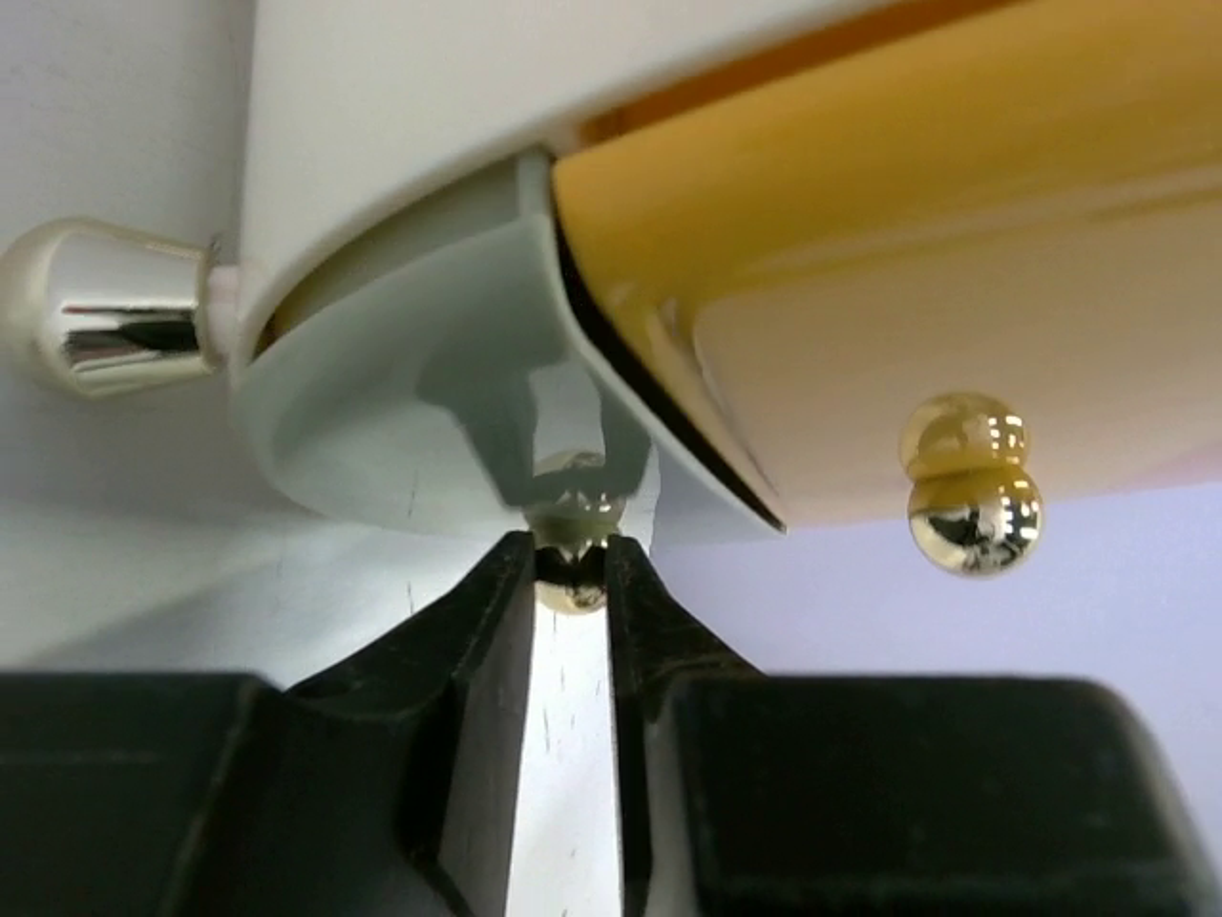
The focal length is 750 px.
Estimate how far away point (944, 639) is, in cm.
48.6
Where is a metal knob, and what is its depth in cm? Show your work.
Position in the image: (100, 297)
Edges: (107, 224), (107, 394)
Size in pixels = 394 - 224 = 170 px
True size ~ 2.6 cm
Depth = focal length * true size / size in pixels = 750 * 2.6 / 170 = 11.5 cm
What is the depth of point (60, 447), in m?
0.113
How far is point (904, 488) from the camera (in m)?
0.150
